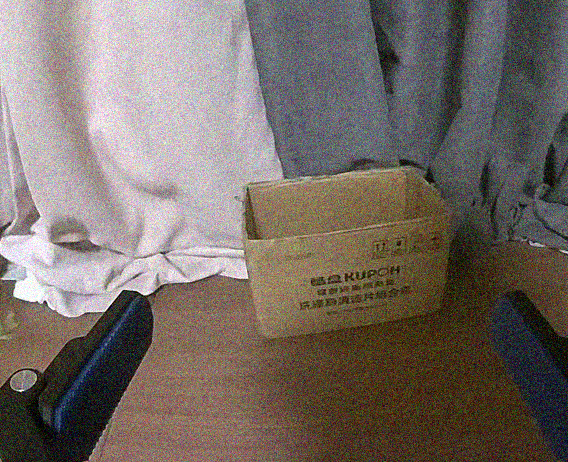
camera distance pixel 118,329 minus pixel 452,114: -384 mm.
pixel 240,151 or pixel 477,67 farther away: Pixel 240,151.
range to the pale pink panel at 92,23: 437 mm.
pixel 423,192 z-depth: 510 mm.
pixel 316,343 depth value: 490 mm.
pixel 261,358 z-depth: 477 mm.
